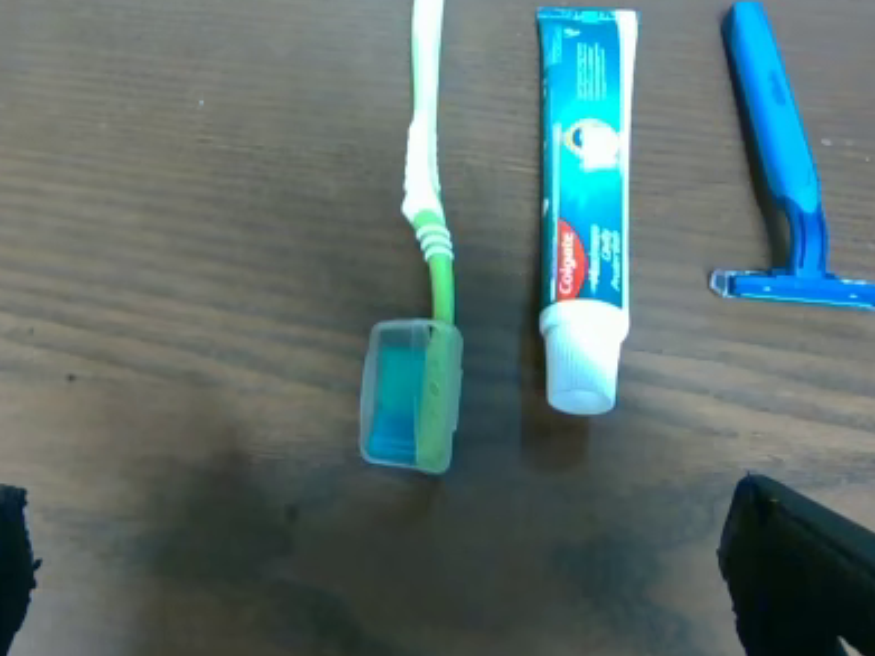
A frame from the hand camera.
Are the gripper fingertips closer than 13in to the blue razor near 786,151? Yes or no? Yes
How far off are the gripper fingertips from the green toothbrush near 426,195? 5.2in
Looking at the gripper, is the toothpaste tube near 585,195 off to its left or its right? Right
How much more forward travel do the fingers need to be level with the toothpaste tube near 585,195? 4.5in
